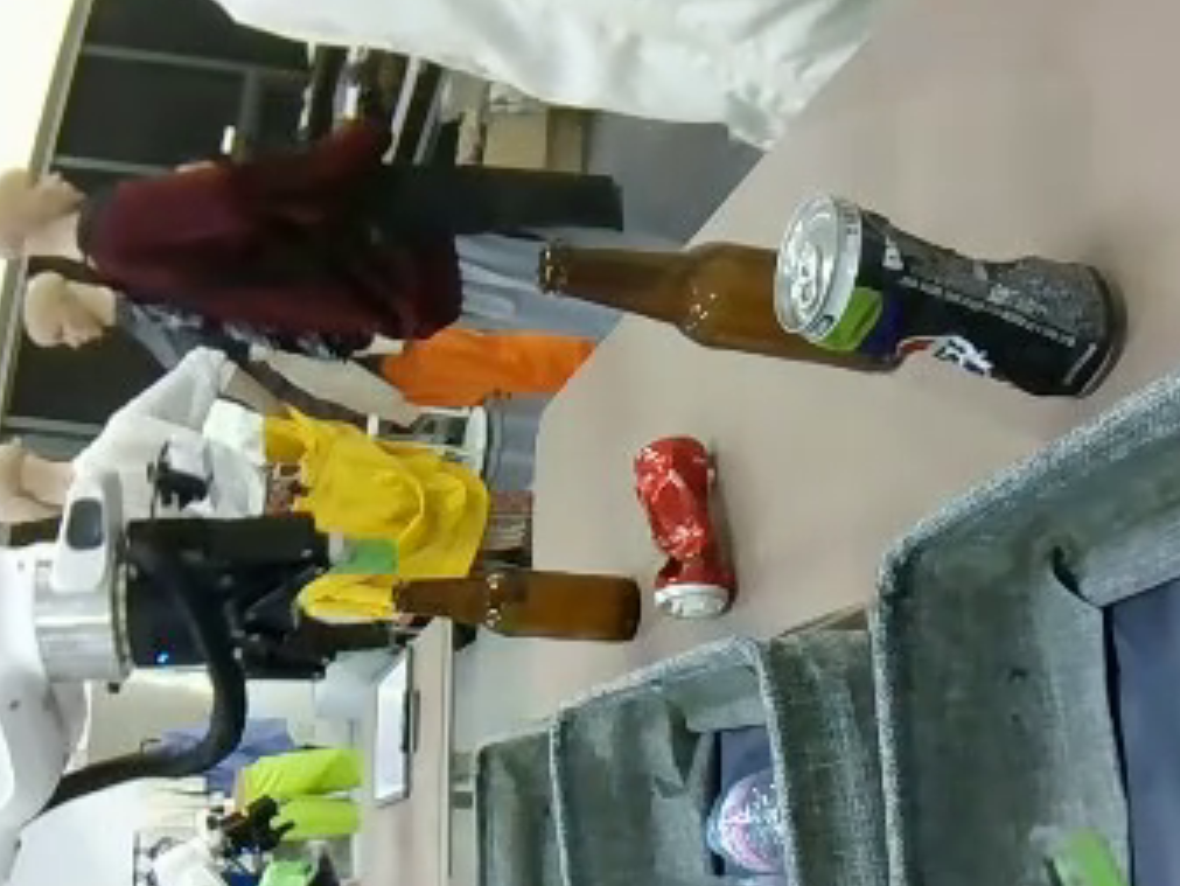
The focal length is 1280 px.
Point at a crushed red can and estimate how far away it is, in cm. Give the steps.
Pixel: (695, 586)
Edge pixels: (668, 437), (699, 613)
Apparent span = sqrt((699 - 668)^2 + (613 - 437)^2) = 179 px
Actual span: about 12.4 cm
Depth = focal length * actual span / apparent span = 1280 * 12.4 / 179 = 88.7 cm
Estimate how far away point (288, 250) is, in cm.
204.5
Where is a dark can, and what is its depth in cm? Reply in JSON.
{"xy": [866, 288], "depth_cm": 44.8}
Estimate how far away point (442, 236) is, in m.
2.237
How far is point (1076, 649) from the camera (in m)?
0.475
